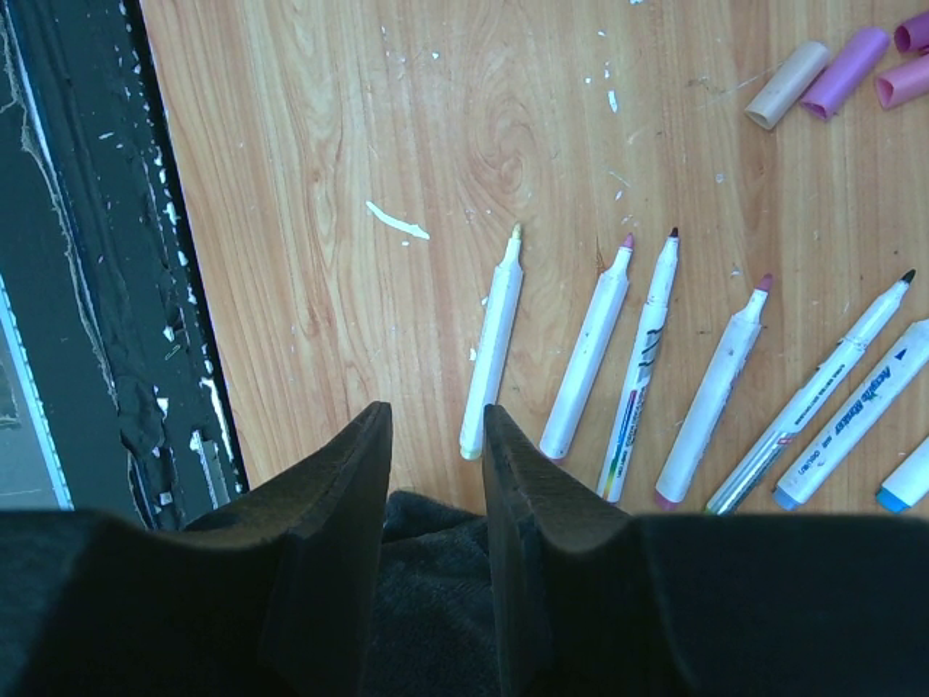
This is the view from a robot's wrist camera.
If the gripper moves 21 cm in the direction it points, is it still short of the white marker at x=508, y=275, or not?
No
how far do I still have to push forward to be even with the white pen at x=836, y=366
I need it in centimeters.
6.0
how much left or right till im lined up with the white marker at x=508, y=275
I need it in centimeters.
right 2.8
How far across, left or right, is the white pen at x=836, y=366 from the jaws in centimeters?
right 16.0
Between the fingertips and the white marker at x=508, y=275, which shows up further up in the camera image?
The white marker at x=508, y=275
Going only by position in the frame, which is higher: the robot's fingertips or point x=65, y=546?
The robot's fingertips
